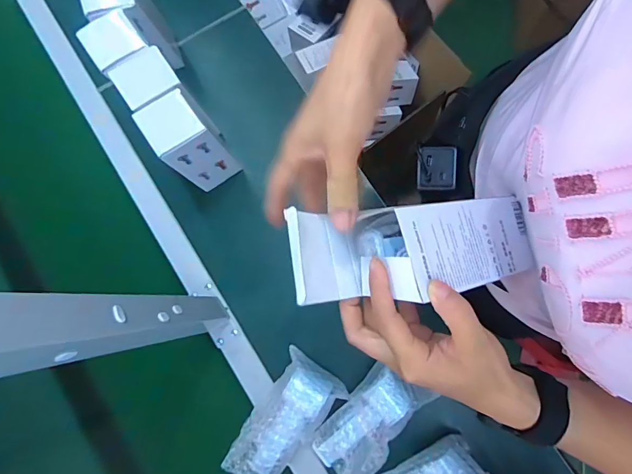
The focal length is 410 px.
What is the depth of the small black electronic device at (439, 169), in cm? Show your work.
Edges: (437, 146), (437, 192)
Actual size: about 5.5 cm
Apparent size = 192 - 146 = 46 px
Depth = focal length * actual size / apparent size = 410 * 5.5 / 46 = 49.0 cm
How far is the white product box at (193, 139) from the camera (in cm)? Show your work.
Edges: (157, 99), (216, 188)
Actual size: about 15.9 cm
Apparent size = sqrt((216 - 157)^2 + (188 - 99)^2) = 107 px
Depth = focal length * actual size / apparent size = 410 * 15.9 / 107 = 60.9 cm
